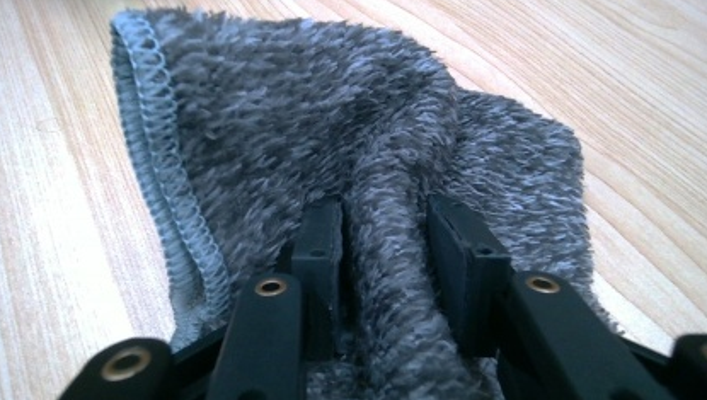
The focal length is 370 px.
1. distance camera the surface at <651, 114>
16.0 cm from the camera.
2. distance camera the surface at <479, 331>
6.8 cm from the camera.
3. distance camera the surface at <26, 259>
11.8 cm from the camera.
4. distance camera the surface at <70, 336>
10.8 cm from the camera.
5. distance camera the surface at <57, 378>
10.3 cm from the camera.
6. distance camera the surface at <40, 317>
11.0 cm from the camera.
7. Estimate the camera's range to the surface at <16, 310>.
Looks like 11.1 cm.
